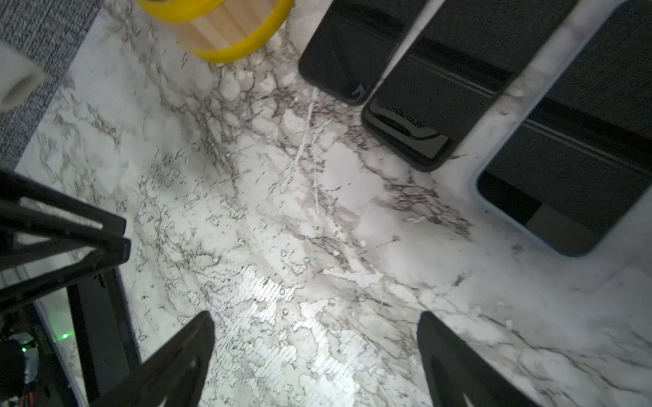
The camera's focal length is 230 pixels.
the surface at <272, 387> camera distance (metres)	0.19
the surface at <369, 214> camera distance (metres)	0.18
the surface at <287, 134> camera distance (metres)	0.22
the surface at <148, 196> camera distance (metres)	0.26
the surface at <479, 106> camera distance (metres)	0.16
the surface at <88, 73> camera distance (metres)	0.33
